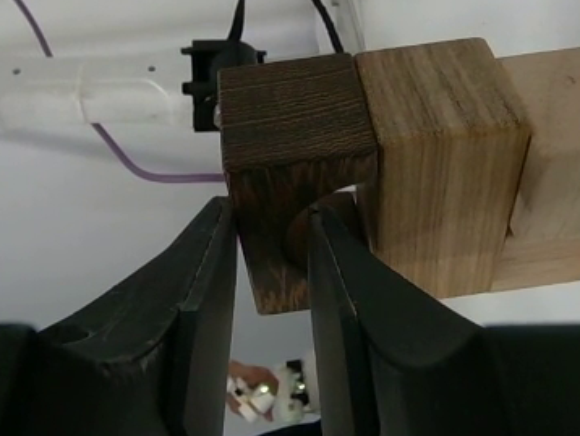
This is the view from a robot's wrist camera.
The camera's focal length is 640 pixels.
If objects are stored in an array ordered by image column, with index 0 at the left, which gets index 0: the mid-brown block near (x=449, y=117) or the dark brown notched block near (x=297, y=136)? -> The dark brown notched block.
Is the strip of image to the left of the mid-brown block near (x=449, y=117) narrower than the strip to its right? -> No.
